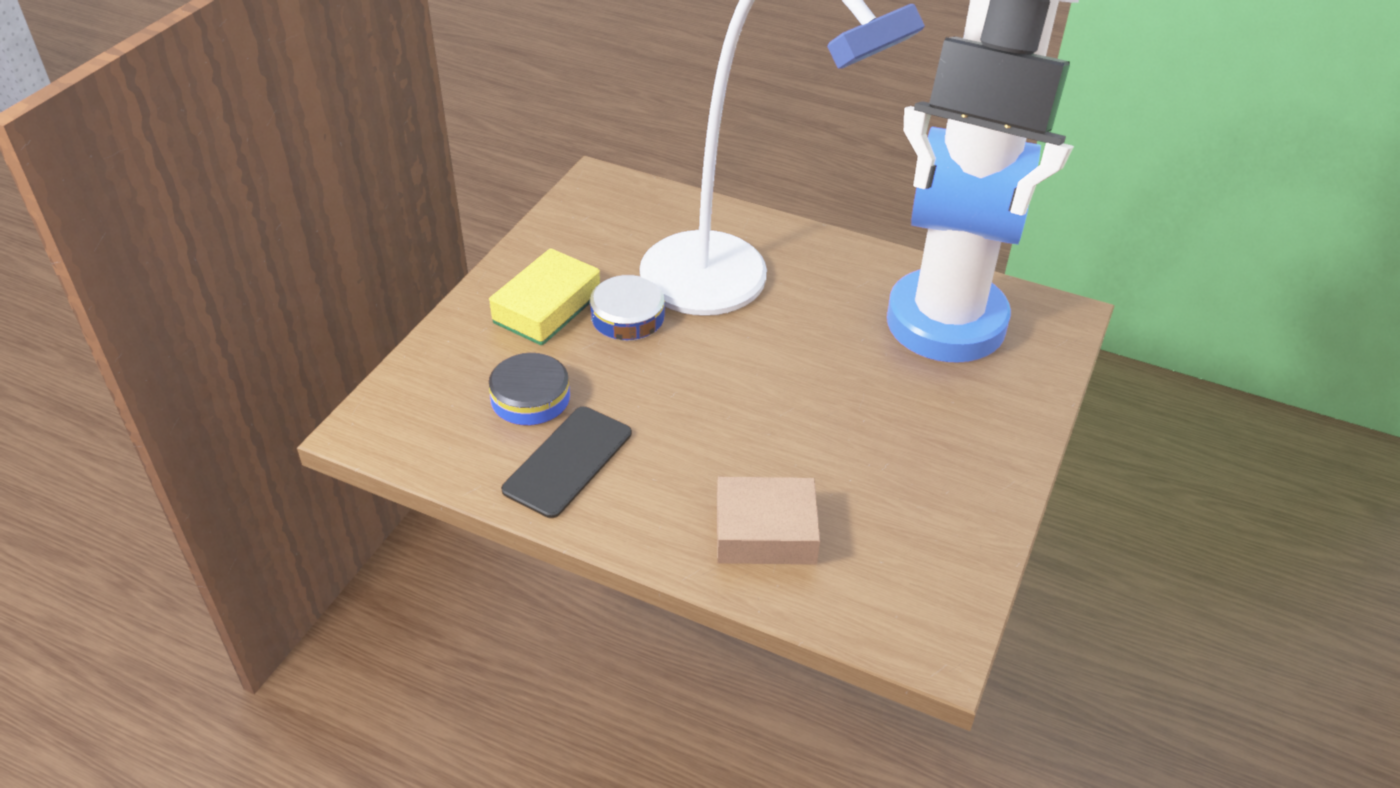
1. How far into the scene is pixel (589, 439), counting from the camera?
1.26m
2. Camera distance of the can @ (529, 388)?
1.27m
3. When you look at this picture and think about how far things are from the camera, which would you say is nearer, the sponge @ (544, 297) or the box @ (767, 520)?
The box
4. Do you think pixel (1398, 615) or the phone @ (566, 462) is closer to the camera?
The phone @ (566, 462)
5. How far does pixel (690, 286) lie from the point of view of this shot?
1.42m
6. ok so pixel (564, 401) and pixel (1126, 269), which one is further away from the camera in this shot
Pixel (1126, 269)
